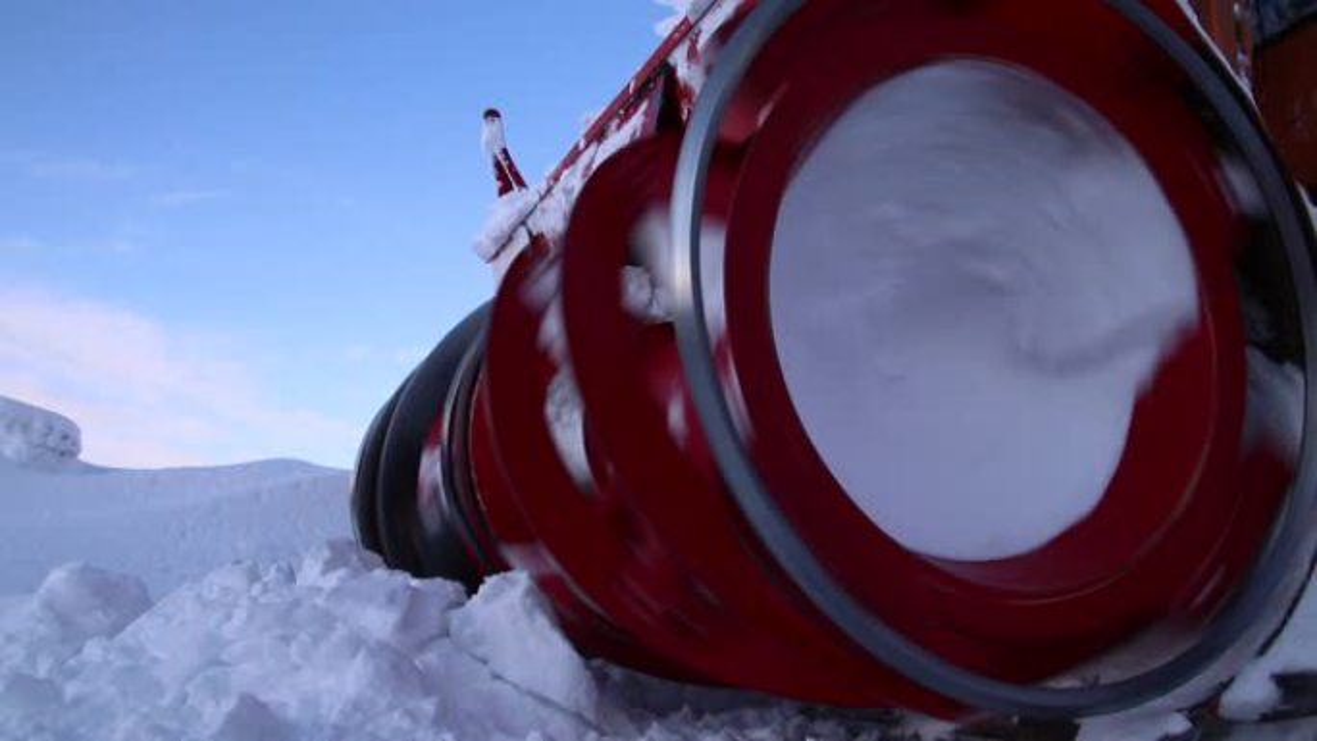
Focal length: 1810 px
Query: Camera-to-snow chunk at (522, 638) range?
Result: Close to 2.92 m.
Query: does the camera sit more than 2 m from the point at (1065, 460)
Result: Yes.
Query: distance camera the point at (805, 218)
Result: I'd estimate 2.70 m.
Query: What is the distance between the camera and the point at (1231, 231)?
Result: I'd say 2.87 m.
